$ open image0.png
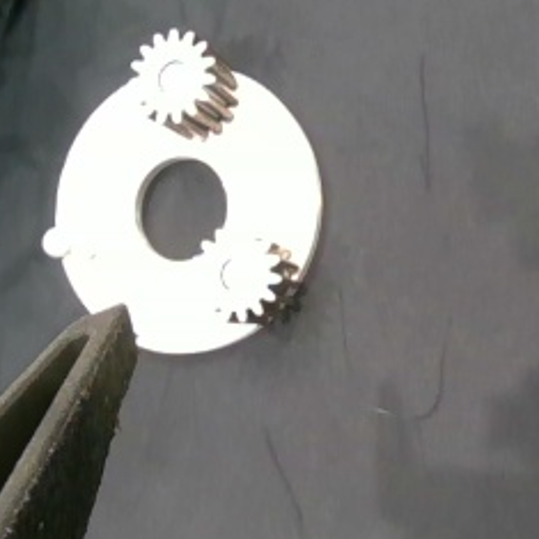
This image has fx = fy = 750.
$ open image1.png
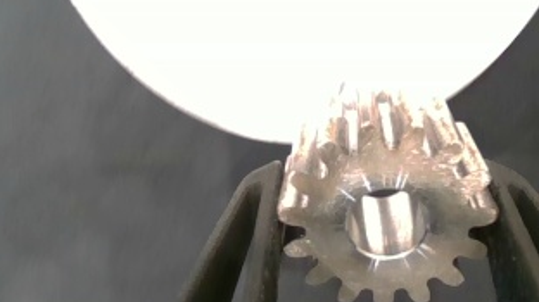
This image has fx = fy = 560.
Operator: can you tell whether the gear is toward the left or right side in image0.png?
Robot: left
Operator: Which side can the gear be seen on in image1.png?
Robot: right
